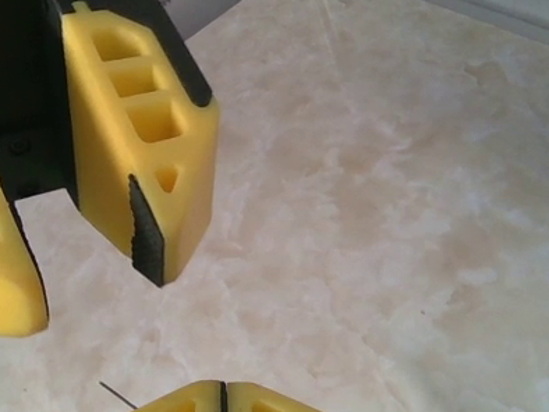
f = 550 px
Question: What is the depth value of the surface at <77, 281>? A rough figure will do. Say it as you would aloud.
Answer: fifty-two centimetres

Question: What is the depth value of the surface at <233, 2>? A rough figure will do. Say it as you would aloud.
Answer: seventy-nine centimetres

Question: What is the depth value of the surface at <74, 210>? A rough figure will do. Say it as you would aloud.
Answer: fifty-nine centimetres

